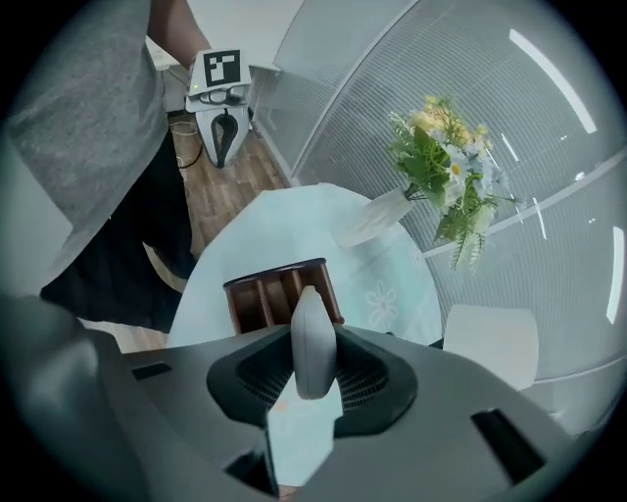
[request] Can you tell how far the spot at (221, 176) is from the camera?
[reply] Roughly 1.063 m from the viewpoint.
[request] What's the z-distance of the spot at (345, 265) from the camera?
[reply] I'd say 0.396 m.
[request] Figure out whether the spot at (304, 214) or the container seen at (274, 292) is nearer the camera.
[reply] The container seen at (274, 292), by the look of it.
